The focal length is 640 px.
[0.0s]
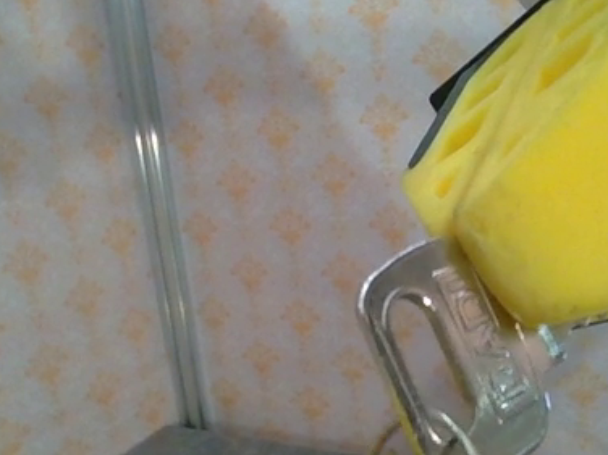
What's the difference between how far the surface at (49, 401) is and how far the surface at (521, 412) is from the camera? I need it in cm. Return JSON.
{"value_cm": 69.4}

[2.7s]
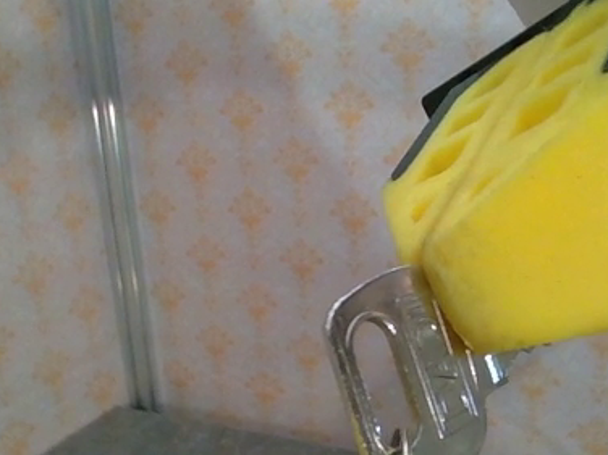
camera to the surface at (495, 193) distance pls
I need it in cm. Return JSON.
{"value_cm": 7.5}

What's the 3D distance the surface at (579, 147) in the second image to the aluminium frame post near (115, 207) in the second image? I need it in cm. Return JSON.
{"value_cm": 85.3}

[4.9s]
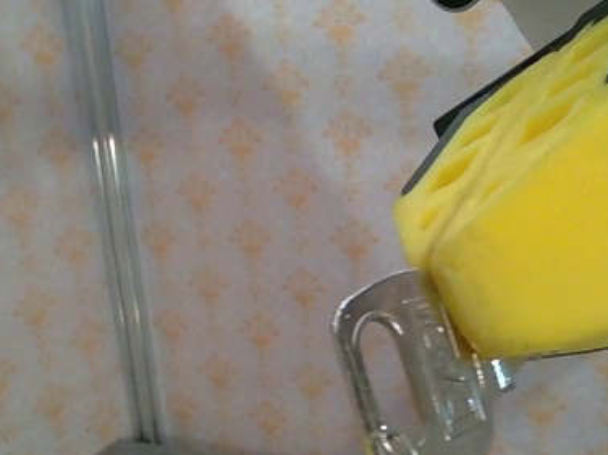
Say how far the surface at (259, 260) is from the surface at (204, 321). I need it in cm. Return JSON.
{"value_cm": 13.0}

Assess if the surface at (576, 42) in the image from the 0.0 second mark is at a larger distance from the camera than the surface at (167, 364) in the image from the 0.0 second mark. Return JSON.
{"value": false}

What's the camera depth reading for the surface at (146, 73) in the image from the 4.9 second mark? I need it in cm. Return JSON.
{"value_cm": 83.2}

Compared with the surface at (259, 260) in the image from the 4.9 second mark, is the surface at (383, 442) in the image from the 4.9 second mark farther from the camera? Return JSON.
{"value": false}

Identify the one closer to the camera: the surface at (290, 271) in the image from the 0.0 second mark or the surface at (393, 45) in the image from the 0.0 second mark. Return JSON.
{"value": "surface at (393, 45) in the image from the 0.0 second mark"}

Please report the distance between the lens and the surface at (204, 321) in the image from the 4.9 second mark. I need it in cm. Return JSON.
{"value_cm": 86.5}

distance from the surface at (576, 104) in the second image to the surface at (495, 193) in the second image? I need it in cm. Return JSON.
{"value_cm": 1.5}

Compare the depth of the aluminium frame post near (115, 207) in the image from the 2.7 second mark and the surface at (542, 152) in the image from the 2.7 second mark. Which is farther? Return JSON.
{"value": "aluminium frame post near (115, 207) in the image from the 2.7 second mark"}

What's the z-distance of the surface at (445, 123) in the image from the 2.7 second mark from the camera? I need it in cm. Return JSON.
{"value_cm": 11.5}

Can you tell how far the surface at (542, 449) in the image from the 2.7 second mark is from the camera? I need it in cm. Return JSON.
{"value_cm": 70.2}

